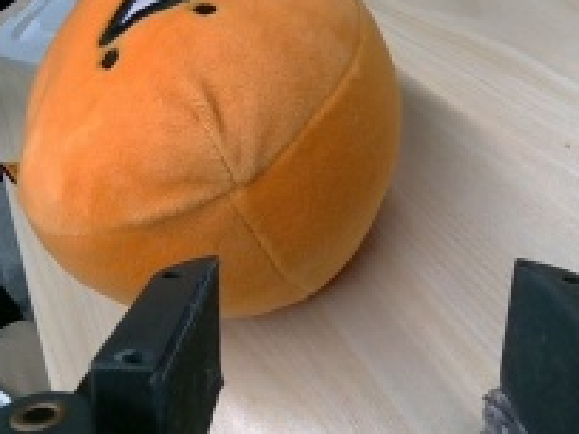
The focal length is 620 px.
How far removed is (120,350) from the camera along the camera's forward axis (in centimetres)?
7.3

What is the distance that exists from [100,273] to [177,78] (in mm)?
56

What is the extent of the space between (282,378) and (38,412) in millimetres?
138

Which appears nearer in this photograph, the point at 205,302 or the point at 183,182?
the point at 205,302

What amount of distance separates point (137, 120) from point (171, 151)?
1.1 cm

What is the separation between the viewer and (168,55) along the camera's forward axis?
0.496ft

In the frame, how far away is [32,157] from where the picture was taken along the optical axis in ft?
0.562

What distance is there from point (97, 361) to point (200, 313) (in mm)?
21

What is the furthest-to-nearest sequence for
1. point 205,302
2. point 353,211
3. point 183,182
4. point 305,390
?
point 305,390
point 353,211
point 183,182
point 205,302

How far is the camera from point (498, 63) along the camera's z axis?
24.8 centimetres

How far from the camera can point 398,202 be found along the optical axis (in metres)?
0.224

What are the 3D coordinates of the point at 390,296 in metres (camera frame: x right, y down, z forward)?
(0.033, 0.026, 0.201)

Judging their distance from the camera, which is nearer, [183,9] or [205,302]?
[205,302]

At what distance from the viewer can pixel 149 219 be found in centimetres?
15.2

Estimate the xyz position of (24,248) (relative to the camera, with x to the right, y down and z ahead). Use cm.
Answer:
(-13.2, 1.6, 31.0)

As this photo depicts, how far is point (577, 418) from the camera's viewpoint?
0.078m

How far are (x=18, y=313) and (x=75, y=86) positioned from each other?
0.447m

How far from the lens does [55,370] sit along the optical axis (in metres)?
0.247

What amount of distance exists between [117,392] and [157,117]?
0.298 feet

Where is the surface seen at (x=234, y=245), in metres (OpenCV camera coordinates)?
(-0.014, 0.007, 0.156)

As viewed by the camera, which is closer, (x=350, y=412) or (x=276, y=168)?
(x=276, y=168)

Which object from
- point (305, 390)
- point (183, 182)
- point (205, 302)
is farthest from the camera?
point (305, 390)

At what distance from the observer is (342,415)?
182 millimetres
